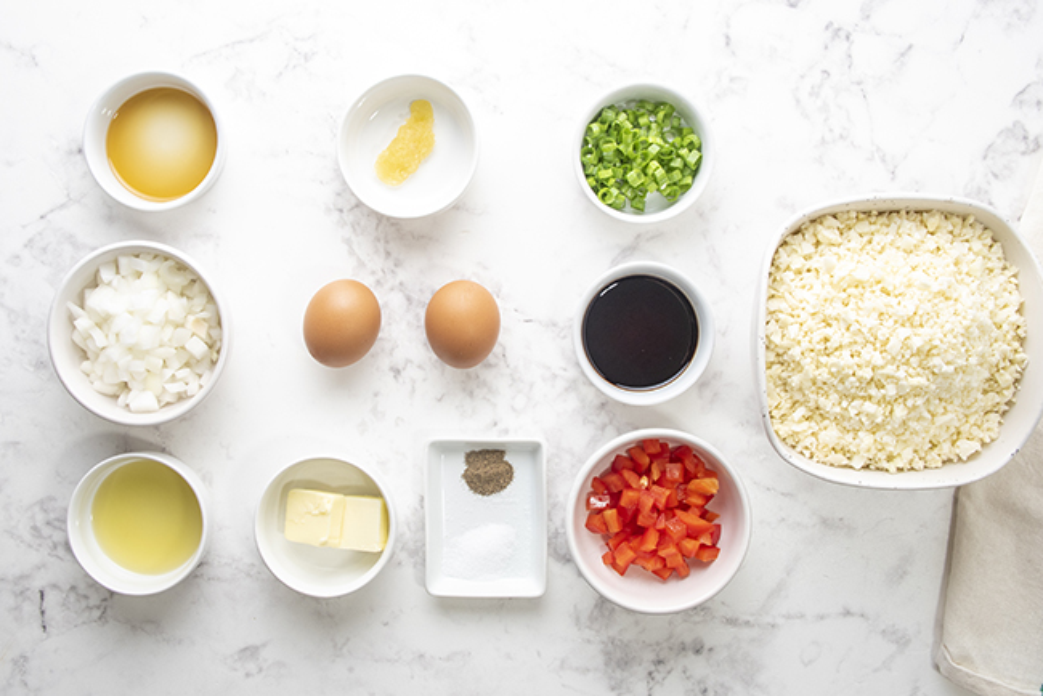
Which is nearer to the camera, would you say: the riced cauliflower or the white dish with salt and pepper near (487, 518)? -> riced cauliflower
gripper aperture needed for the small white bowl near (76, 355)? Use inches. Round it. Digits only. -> 4
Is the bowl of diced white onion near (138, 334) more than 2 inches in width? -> Yes
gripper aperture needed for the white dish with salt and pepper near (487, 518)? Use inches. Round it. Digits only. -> 3
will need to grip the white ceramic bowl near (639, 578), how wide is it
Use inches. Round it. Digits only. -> 5
